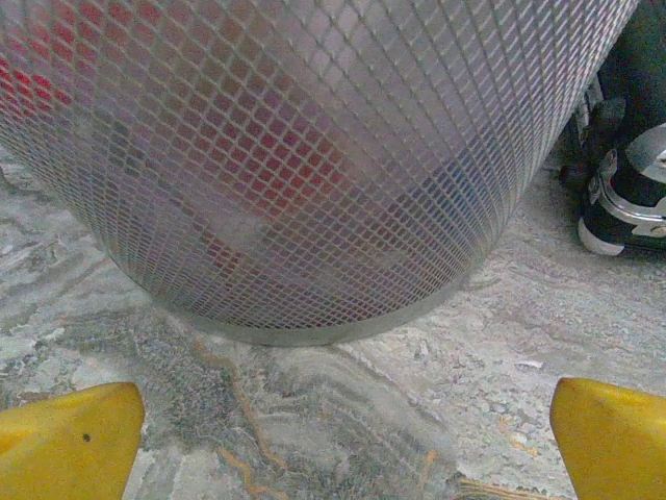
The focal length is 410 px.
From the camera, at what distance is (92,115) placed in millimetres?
83

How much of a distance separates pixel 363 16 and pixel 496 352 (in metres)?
0.14

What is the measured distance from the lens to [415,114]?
86 mm

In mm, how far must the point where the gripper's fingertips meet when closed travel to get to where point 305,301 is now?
46

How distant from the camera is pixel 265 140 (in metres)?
0.08

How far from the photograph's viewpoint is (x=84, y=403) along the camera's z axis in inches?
3.08

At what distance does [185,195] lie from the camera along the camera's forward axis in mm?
96

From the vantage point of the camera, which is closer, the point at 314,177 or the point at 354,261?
the point at 314,177

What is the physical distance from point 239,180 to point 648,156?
0.463 feet

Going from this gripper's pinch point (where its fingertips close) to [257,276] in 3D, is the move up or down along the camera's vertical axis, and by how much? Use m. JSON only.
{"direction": "up", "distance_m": 0.027}

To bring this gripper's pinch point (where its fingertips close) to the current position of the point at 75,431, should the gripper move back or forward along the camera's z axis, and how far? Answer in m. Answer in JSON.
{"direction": "back", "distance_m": 0.020}

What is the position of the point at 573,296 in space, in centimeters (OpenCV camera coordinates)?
(10.1, 2.0, 17.3)

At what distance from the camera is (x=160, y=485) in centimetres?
13.7

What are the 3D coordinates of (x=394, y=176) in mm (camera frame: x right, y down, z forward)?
(14, -18, 97)

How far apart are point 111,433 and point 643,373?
177 millimetres

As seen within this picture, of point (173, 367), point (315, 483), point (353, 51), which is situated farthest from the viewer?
point (173, 367)

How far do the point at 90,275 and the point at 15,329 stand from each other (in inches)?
1.41

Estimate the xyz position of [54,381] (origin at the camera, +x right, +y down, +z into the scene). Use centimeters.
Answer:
(-11.2, 5.2, 16.0)

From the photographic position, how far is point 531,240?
0.630 ft

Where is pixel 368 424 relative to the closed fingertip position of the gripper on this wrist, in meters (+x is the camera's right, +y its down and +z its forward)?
(0.010, 0.027, 0.053)

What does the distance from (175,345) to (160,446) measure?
1.52 inches

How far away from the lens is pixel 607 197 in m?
0.16

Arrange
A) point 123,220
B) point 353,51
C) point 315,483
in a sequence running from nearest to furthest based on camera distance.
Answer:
point 353,51 → point 123,220 → point 315,483

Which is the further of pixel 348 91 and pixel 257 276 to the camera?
pixel 257 276

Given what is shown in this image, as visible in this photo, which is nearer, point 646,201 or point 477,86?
point 477,86

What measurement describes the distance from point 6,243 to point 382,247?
0.20 meters

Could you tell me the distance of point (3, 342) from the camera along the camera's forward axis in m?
0.17
